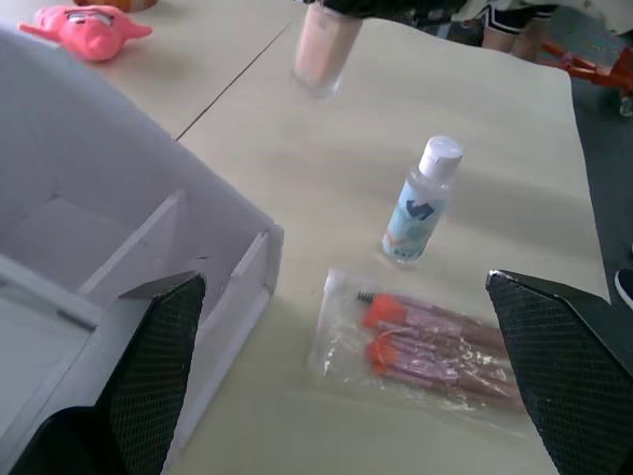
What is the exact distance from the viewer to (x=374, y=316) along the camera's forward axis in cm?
29.0

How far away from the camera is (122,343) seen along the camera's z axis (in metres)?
0.064

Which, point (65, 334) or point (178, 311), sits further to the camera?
point (65, 334)

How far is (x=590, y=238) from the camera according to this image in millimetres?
374

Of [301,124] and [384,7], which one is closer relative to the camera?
[384,7]

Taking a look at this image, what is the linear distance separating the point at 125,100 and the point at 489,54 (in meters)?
0.566

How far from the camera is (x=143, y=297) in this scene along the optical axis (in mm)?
76

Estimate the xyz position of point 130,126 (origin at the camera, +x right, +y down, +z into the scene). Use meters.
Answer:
(-0.099, -0.059, 0.225)

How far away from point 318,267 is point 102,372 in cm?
25.8

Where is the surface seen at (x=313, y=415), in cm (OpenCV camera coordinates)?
(-0.1, 10.2, 24.5)

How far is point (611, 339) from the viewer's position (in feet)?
0.213

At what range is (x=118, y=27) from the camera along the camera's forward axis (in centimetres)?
45.0

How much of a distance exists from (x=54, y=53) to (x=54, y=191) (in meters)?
0.105

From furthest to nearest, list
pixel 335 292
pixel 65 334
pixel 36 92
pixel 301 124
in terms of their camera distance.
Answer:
1. pixel 301 124
2. pixel 335 292
3. pixel 36 92
4. pixel 65 334

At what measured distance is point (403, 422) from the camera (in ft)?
0.812

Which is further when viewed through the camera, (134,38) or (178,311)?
(134,38)

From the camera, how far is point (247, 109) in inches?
17.36

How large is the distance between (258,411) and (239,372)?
0.086 ft

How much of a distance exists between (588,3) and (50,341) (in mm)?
400

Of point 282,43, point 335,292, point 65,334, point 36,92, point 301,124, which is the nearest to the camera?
point 65,334

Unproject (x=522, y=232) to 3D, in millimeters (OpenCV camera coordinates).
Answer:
(176, -4, 367)

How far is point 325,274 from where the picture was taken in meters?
0.312

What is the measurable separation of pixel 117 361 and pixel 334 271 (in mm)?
257
